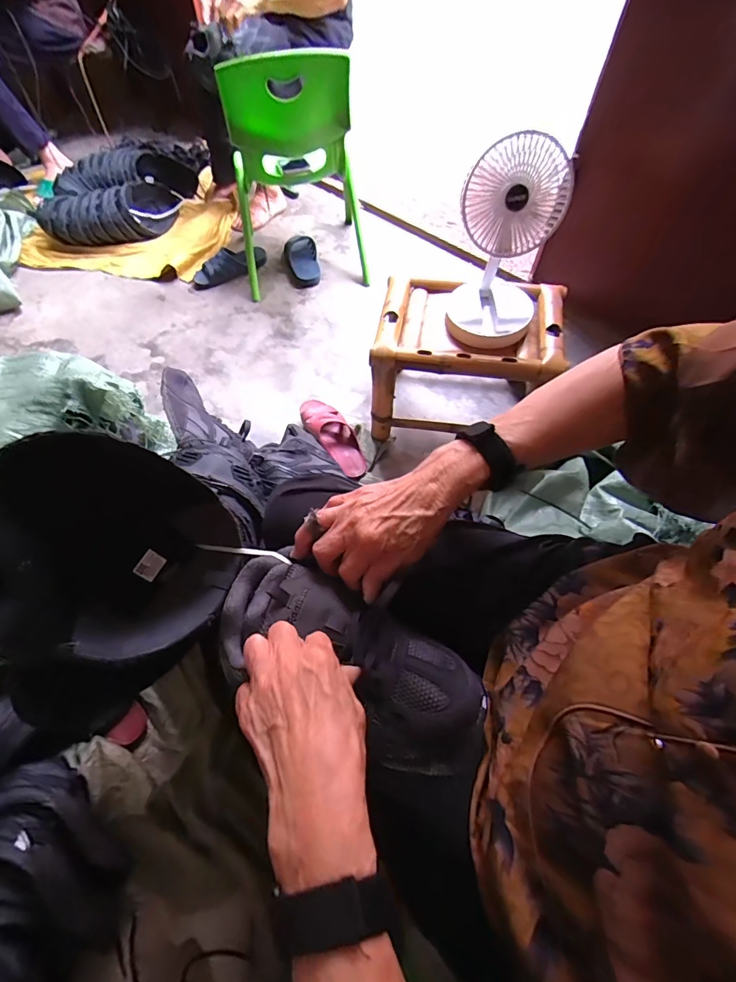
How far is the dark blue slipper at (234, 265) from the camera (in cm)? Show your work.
Edge pixels: (192, 282), (265, 251)
Real size across the view ≈ 24.8 cm
Size in pixels = √((265 - 192)² + (282 - 251)²) = 79 px
Focal length ≈ 440 px
Distance from the camera = focal length · real size / size in pixels = 440 · 24.8 / 79 = 138.1 cm
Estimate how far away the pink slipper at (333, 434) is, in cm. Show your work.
Edge pixels: (304, 402), (366, 473)
Real size across the view ≈ 21.6 cm
Size in pixels = √((366 - 304)² + (473 - 402)²) = 94 px
Distance from the camera = focal length · real size / size in pixels = 440 · 21.6 / 94 = 101.1 cm
